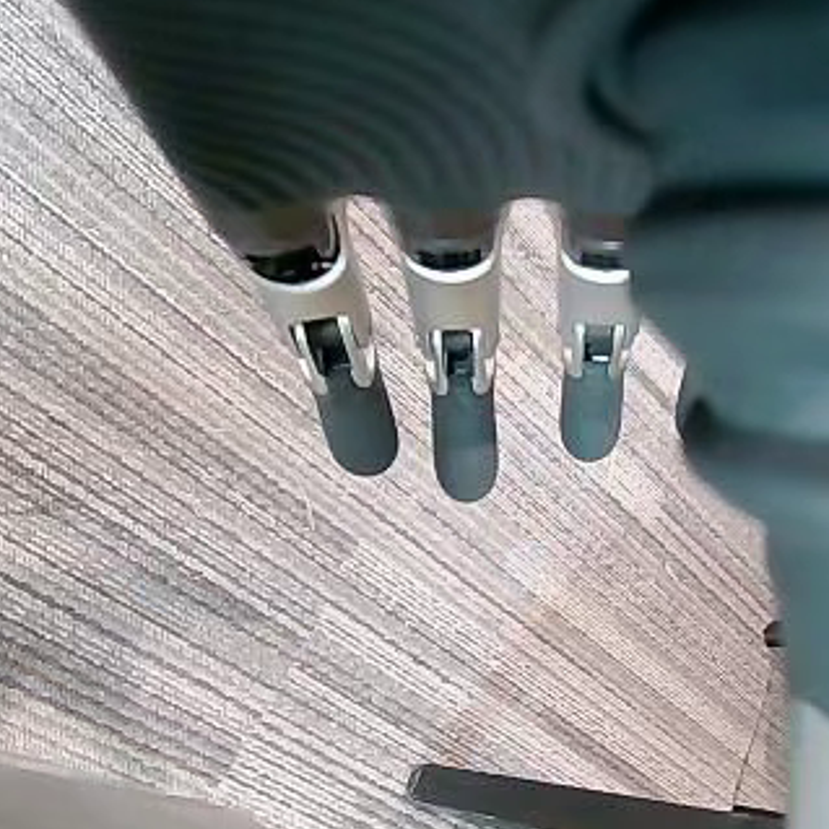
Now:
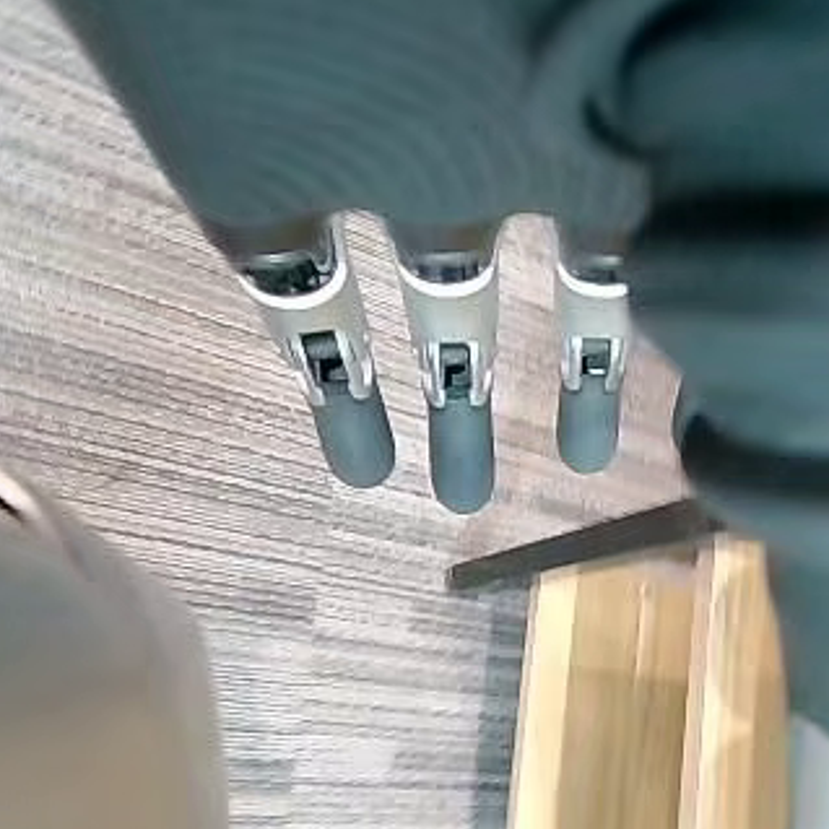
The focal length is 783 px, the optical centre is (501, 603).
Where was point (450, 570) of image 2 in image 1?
[420, 769]
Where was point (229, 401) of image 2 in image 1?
[235, 471]
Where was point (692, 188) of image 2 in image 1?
on the gripper
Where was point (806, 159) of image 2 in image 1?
on the gripper
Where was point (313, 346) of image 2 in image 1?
on the gripper
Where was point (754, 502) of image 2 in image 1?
on the gripper
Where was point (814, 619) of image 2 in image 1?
on the gripper
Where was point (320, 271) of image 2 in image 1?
on the gripper
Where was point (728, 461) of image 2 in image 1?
on the gripper
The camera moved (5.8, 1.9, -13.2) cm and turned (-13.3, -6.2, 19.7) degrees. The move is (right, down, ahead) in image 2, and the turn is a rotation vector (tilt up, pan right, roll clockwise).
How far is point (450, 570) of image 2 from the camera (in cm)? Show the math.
In image 1: (420, 769)
Lens distortion: small
Without the rotation = (420, 769) rotated by (13.3, 6.2, -19.7) degrees = (533, 591)
Disparity in x = 533 - 450 = 83 px
Pixels from centre = 533 - 501 = 32 px
Depth = (focal length * move right - pixels from centre * move ahead) / disparity = (783 * 5.8 - 32 * (-13.2)) / 83 = (4541.4 - (-422.4)) / 83 = 4963.8 / 83 = 59.8 cm
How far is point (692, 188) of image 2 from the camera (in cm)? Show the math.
In image 1: it moves with the camera, so can't triangulate
Depth by eye: about 5.2 cm
